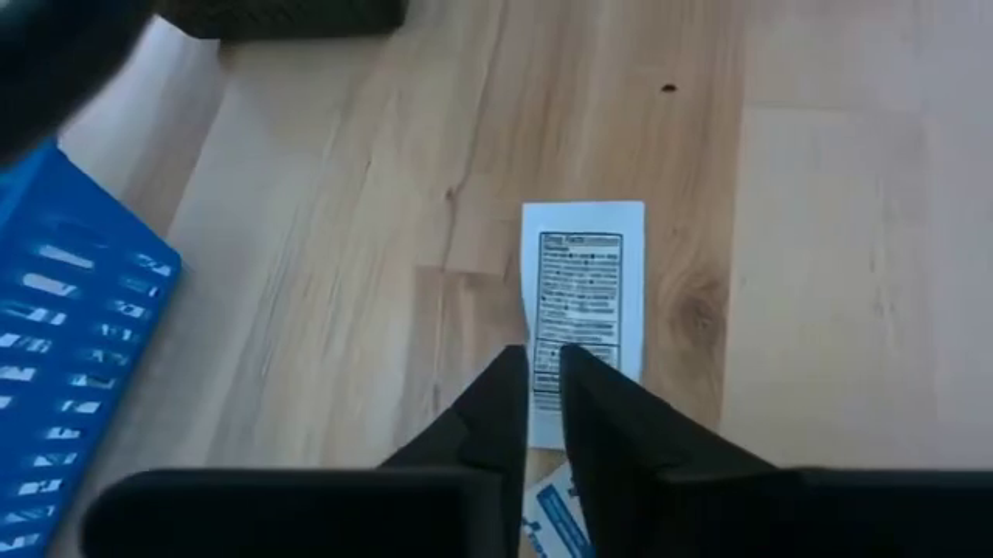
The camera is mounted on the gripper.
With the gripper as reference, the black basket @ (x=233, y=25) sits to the left.
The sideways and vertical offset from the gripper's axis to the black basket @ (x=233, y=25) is 11 cm left and 8 cm up.
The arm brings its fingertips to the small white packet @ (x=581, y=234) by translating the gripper 1 cm right, 2 cm up and 4 cm forward.
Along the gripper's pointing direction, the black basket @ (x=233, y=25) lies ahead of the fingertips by 10 cm.
